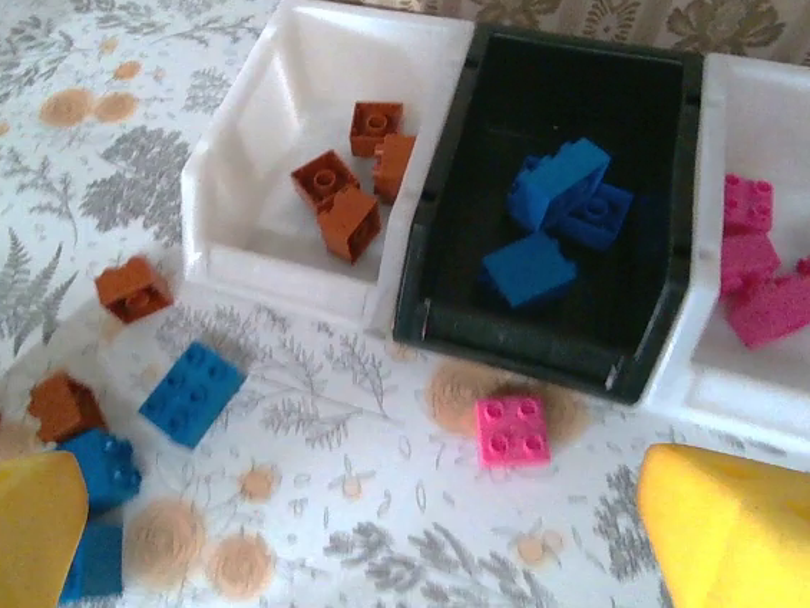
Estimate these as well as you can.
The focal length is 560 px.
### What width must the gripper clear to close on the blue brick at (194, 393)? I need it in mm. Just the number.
45

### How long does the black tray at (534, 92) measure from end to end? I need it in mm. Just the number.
181

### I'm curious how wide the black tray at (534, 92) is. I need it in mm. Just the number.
118

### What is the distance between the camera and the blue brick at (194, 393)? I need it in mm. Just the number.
292

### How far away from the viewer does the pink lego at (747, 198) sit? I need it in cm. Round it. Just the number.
31

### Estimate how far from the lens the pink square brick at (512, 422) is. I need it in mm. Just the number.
270

